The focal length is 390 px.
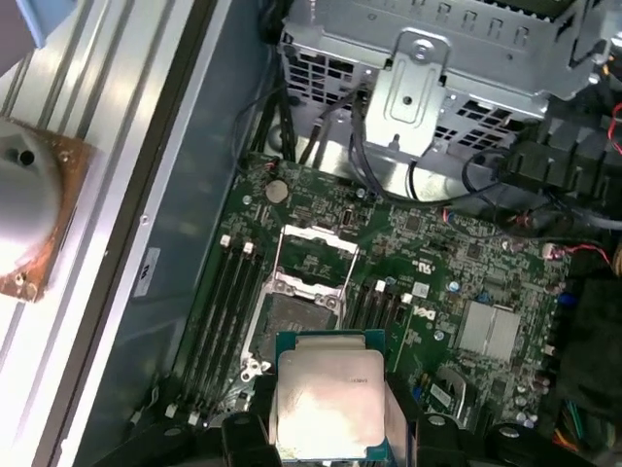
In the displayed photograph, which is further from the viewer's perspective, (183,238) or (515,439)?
(183,238)

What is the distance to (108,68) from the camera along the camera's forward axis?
374 mm

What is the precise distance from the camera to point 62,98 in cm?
37.3

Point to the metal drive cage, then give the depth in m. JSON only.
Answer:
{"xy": [418, 88], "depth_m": 0.265}

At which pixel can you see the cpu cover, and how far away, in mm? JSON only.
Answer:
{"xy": [313, 234], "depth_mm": 293}

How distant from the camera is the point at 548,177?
0.266 m

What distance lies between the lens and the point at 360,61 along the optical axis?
0.269 metres

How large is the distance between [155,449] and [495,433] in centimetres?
9.0

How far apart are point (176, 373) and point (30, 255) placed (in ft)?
0.559

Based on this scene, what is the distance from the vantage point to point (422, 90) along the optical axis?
0.868 ft

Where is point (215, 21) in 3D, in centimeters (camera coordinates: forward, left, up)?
(19.9, 4.9, 11.2)

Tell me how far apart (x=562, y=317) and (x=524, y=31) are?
0.229 m

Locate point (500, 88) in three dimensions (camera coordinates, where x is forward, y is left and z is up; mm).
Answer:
(266, -133, 104)

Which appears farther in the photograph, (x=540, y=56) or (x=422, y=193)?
(x=422, y=193)

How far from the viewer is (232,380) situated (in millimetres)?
328

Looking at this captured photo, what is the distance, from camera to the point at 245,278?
335 mm

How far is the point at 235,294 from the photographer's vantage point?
1.091 ft

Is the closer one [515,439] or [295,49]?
[515,439]

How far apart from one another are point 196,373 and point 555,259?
327mm
